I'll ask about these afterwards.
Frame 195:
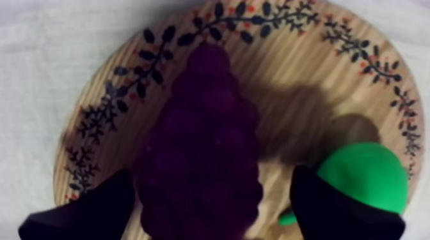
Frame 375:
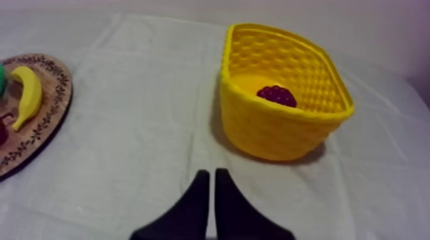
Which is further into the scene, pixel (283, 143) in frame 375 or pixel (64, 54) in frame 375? Pixel (64, 54) in frame 375.
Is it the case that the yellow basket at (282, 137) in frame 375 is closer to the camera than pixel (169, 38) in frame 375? Yep.
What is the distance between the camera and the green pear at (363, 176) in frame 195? 5 inches.
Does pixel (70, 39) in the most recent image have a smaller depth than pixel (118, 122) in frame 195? Nope.
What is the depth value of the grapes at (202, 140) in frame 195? 4 inches.
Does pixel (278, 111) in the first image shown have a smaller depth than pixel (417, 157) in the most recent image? Yep.
